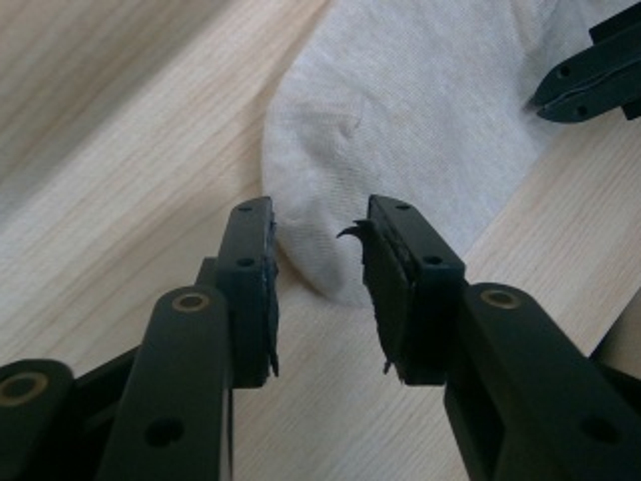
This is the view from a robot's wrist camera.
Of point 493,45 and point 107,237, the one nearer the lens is point 107,237.
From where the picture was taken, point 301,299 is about 12.6 centimeters away.
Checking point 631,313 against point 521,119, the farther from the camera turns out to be point 631,313.
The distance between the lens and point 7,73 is 9.8 centimeters.
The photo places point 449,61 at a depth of 13.8 centimeters.
